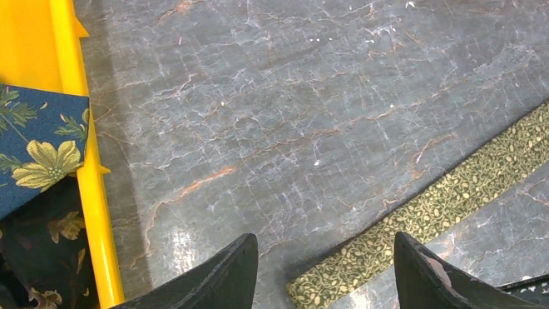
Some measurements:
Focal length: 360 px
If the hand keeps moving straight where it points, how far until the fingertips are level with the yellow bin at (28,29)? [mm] 228 millimetres
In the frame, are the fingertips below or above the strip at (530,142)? below
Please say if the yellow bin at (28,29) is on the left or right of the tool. left
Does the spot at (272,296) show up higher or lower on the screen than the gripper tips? lower
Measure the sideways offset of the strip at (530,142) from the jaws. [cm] 24 centimetres to the right
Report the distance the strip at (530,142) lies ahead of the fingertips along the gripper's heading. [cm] 23 centimetres
